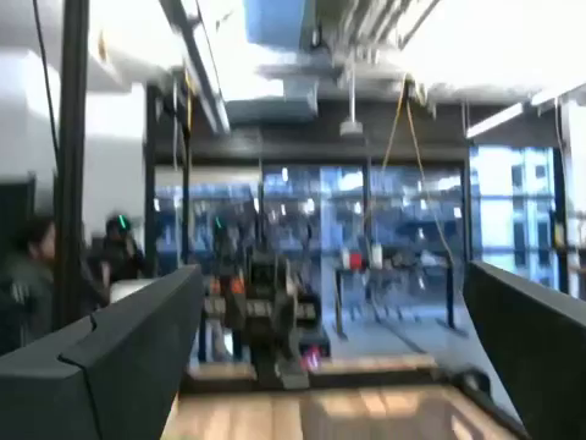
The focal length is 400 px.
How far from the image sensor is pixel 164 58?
3.709 m

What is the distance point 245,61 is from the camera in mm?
3552

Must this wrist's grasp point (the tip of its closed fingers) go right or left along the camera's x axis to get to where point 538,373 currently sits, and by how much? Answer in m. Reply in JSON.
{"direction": "right", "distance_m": 0.039}

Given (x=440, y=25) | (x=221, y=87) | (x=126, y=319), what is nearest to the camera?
(x=126, y=319)

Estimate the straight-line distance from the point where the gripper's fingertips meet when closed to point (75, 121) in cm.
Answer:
78.0

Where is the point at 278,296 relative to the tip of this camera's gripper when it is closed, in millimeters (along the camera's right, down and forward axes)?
(-35, 100, 513)

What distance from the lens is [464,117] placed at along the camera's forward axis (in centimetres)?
446.4

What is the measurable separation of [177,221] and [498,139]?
3668mm

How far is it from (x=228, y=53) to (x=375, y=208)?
2177 mm

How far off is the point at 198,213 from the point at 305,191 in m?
1.181

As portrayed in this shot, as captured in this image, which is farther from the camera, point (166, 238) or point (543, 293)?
point (166, 238)

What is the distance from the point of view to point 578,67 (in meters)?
3.767

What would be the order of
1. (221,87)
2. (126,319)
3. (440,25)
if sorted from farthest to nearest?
(221,87) > (440,25) > (126,319)

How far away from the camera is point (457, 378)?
760 millimetres

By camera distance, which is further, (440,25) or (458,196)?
(458,196)

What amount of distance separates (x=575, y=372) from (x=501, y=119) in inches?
198.28

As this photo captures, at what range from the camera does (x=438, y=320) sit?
4.260 metres

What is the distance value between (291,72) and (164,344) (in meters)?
3.944

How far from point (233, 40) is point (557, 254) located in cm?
399.5

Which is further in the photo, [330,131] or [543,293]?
[330,131]

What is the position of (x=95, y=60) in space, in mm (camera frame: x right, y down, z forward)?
(-1747, -1416, 3561)

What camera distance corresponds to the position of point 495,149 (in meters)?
4.419

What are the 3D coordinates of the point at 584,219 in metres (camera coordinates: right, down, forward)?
(3.087, -0.008, 4.084)

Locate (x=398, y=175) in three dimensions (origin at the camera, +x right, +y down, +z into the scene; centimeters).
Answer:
(118.1, -50.0, 441.3)

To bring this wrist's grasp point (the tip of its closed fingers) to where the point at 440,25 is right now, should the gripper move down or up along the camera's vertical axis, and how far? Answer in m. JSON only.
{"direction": "up", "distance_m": 1.601}

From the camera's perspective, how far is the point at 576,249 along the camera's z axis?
413.4cm

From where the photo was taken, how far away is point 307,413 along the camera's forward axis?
516mm
